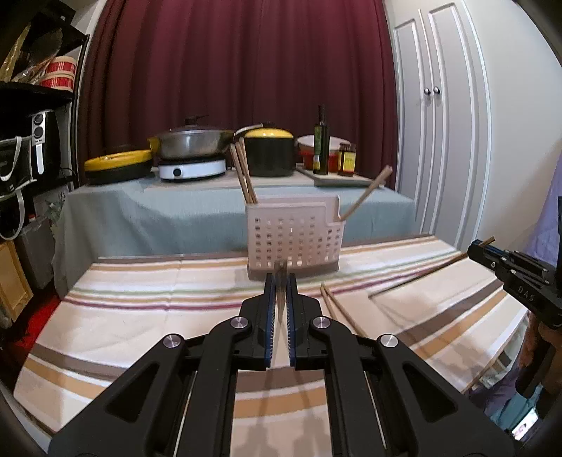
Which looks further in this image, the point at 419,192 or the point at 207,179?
the point at 419,192

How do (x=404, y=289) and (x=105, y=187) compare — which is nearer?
(x=404, y=289)

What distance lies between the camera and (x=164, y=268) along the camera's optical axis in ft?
1.38

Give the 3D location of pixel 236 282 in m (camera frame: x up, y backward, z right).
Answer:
(-0.104, -0.393, -0.084)

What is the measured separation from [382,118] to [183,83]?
1052 mm

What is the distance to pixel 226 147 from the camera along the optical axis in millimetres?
718

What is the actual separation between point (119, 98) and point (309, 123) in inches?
41.21

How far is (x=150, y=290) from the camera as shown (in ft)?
1.12

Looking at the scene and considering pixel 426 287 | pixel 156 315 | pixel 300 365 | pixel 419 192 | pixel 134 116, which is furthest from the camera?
pixel 419 192

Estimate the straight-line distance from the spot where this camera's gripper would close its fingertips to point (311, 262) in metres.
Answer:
0.29

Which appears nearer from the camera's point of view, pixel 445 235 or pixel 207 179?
pixel 207 179

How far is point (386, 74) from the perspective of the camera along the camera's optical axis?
851mm

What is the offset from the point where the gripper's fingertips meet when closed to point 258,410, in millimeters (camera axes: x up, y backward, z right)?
(-157, -35, -24)

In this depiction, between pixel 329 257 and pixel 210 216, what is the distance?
34.4cm

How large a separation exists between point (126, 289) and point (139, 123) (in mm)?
928

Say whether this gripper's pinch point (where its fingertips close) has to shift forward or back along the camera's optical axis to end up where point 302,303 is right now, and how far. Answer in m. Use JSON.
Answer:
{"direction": "back", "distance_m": 0.037}

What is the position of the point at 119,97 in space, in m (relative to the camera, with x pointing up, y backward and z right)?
(0.678, -0.734, -0.842)

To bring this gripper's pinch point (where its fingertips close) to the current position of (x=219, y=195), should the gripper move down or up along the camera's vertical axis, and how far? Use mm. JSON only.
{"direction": "up", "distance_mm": 128}

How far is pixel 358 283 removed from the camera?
15.34 inches

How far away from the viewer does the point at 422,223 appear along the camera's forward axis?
0.99 m

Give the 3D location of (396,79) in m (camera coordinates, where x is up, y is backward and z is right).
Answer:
(0.892, -0.944, 0.696)

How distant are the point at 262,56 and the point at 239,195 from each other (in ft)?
2.62

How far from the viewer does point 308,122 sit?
1054mm

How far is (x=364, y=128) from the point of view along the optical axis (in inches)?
41.25

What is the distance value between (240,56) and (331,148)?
0.72 metres

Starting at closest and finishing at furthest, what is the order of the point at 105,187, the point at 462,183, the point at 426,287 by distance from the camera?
1. the point at 426,287
2. the point at 105,187
3. the point at 462,183

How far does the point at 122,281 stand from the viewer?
35.2cm
